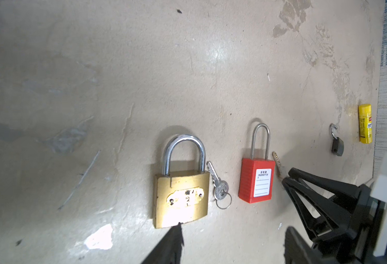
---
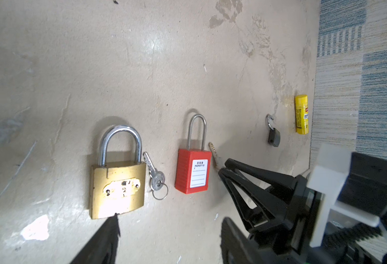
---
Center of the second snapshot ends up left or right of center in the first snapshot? right
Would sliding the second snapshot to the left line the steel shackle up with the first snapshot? no
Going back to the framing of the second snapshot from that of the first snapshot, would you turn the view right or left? right
